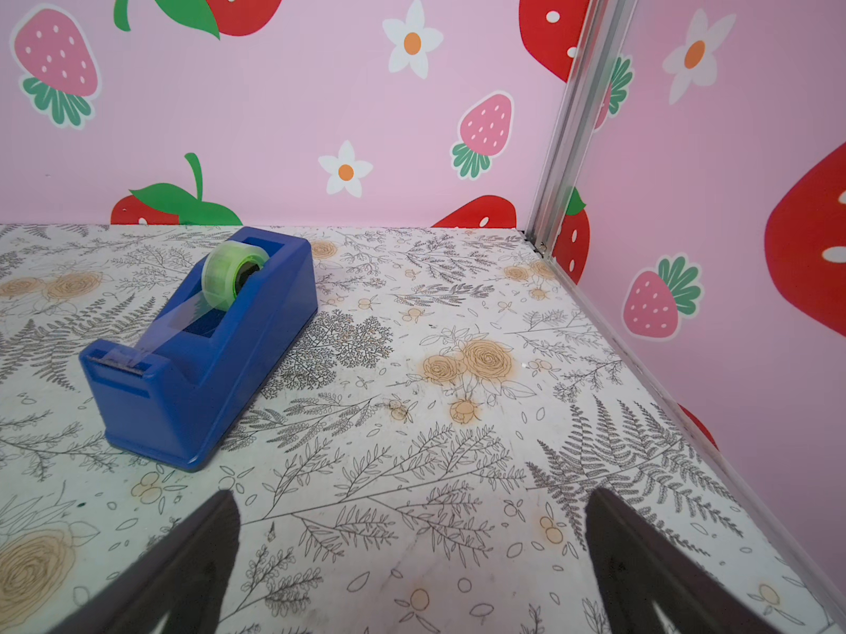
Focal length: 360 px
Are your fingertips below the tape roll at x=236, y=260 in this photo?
yes
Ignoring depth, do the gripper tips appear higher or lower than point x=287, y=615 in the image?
higher
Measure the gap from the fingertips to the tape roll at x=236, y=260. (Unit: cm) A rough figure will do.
approx. 19 cm
